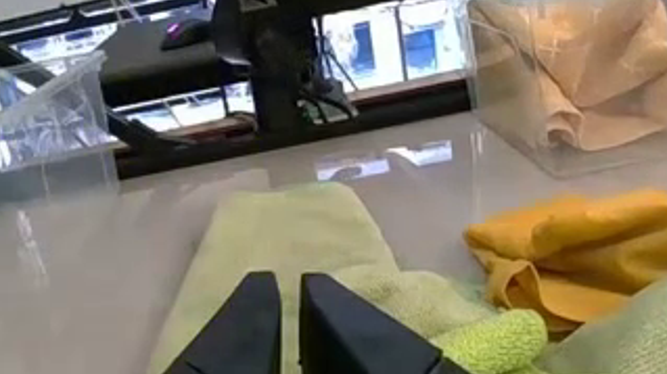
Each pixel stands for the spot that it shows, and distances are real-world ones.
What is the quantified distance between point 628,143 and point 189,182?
15.75 inches

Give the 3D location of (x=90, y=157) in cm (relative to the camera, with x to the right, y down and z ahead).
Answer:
(-22.1, -2.7, 59.9)

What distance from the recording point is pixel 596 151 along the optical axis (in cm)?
59.3

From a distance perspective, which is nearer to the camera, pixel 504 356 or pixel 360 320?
pixel 360 320

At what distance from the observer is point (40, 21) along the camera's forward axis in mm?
3092

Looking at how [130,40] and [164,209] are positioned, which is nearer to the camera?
[164,209]

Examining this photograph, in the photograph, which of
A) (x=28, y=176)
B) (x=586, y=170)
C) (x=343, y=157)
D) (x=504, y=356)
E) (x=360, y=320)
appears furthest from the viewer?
(x=343, y=157)

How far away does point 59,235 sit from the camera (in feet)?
1.721

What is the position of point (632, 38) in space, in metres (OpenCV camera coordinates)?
(0.216, -0.109, 0.539)

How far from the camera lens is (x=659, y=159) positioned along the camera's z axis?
0.591m

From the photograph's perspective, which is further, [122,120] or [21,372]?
[122,120]

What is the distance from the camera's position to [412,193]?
59.8 centimetres

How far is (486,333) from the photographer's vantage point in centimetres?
31.2

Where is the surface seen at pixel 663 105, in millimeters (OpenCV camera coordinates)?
(254, -64, 578)

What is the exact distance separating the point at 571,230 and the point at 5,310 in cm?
40.2

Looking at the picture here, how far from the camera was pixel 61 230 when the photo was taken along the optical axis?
0.526 metres

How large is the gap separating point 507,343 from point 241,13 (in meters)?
0.478

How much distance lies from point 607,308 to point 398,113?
0.434m

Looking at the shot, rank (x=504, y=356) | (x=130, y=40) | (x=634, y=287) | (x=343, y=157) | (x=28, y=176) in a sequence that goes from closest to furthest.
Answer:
(x=504, y=356)
(x=634, y=287)
(x=28, y=176)
(x=343, y=157)
(x=130, y=40)

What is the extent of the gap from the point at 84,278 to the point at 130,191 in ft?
0.616

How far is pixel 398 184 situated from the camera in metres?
0.616

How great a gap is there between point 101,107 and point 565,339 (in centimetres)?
46.6

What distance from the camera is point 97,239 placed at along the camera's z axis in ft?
1.966
